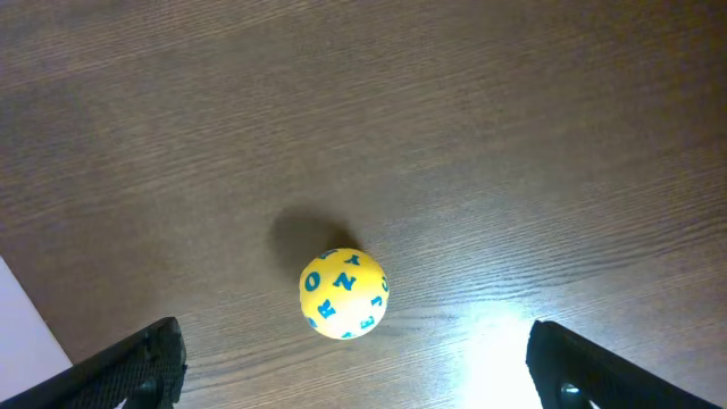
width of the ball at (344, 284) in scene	0.061 meters
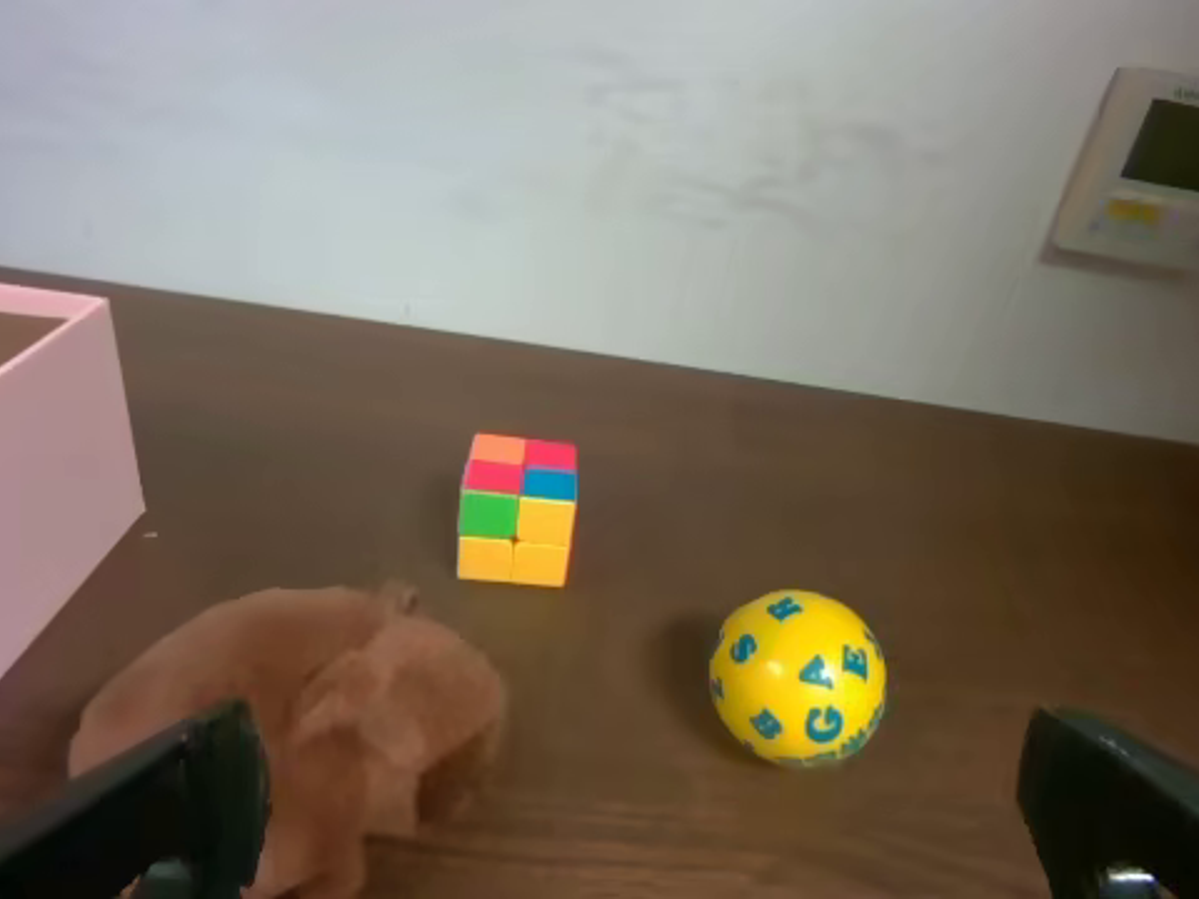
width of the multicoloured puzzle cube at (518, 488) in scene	0.049 meters
